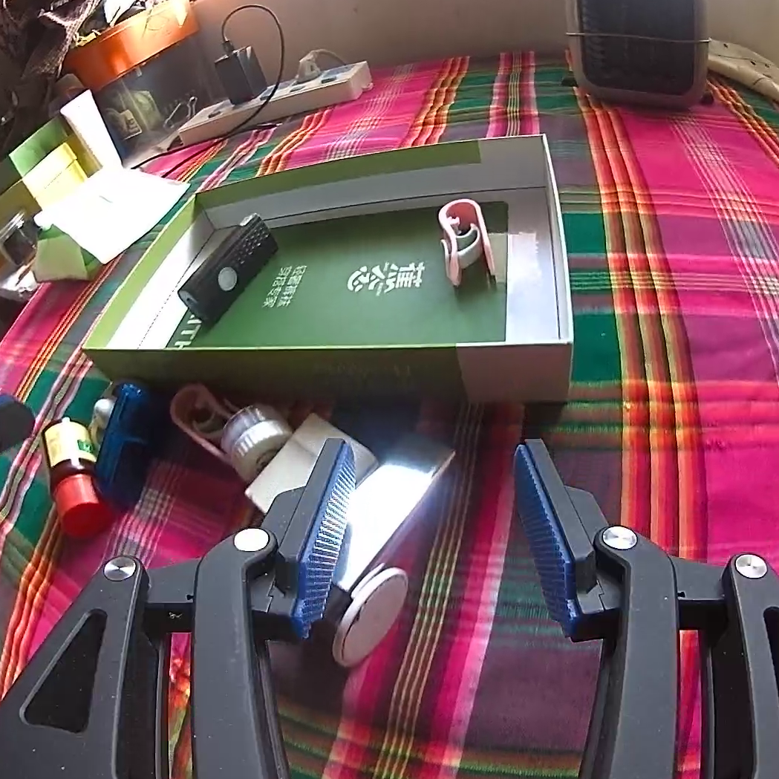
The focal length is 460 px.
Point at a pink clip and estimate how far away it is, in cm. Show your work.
Position in the image: (463, 225)
Edge pixels: (442, 246), (488, 236)
Size in pixels = sqrt((488 - 442)**2 + (246 - 236)**2) = 47 px
True size ~ 2.3 cm
Depth = focal length * true size / size in pixels = 460 * 2.3 / 47 = 22.5 cm
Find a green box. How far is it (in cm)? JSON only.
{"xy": [307, 332], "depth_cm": 21.6}
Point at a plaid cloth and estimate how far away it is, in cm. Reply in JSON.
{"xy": [777, 389], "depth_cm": 14.4}
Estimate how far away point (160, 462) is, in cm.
18.5
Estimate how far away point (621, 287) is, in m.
0.196
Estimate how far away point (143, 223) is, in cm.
34.5
